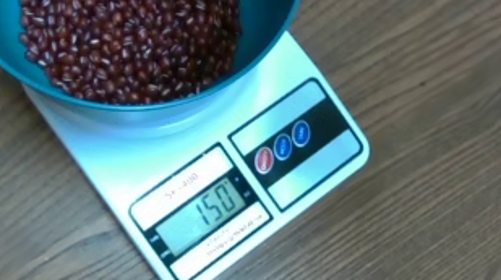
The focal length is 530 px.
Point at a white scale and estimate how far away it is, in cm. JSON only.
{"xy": [222, 199], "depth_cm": 30.7}
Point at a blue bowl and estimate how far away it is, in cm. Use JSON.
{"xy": [122, 13], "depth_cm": 27.7}
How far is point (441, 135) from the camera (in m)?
0.344
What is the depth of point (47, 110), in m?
0.300
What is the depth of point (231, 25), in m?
0.291
